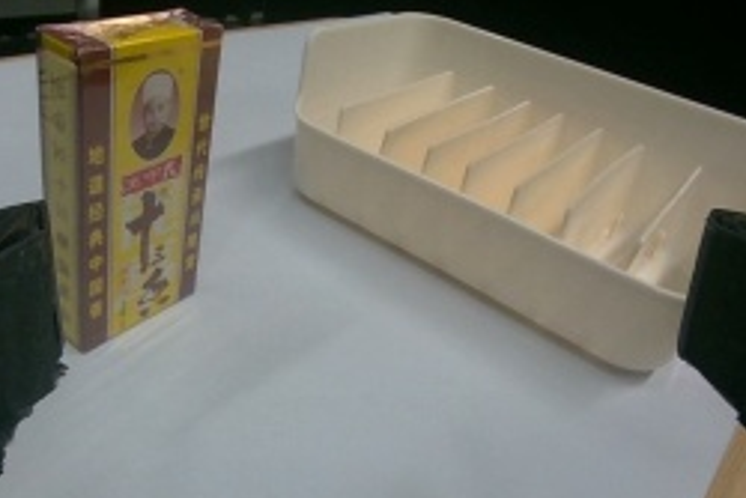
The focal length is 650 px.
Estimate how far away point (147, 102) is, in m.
0.219
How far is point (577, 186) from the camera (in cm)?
37.4
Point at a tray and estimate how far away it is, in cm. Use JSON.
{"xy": [484, 234], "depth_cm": 29.7}
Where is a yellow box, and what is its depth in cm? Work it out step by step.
Location: (126, 174)
Edges: (43, 180), (204, 180)
Apparent size = 204 - 43 = 161 px
Actual size ≈ 6.1 cm
Depth = focal length × actual size / apparent size = 650 × 6.1 / 161 = 24.6 cm
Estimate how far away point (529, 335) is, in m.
0.305
